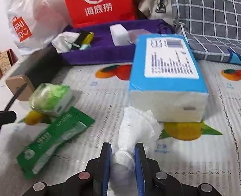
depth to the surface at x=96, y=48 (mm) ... 300
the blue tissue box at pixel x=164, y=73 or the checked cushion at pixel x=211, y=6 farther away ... checked cushion
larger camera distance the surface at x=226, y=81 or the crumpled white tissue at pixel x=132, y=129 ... surface at x=226, y=81
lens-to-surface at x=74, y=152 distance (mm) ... 173
